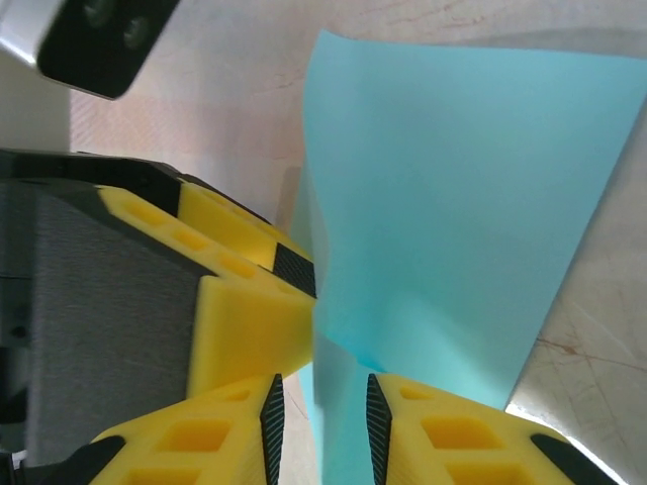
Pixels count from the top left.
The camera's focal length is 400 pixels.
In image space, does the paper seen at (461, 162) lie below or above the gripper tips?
above

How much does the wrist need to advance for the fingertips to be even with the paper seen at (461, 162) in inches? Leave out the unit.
1.3

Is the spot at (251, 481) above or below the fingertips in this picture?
below

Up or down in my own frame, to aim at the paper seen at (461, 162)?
up

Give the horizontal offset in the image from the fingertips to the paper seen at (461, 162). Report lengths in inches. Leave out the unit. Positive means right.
+1.4

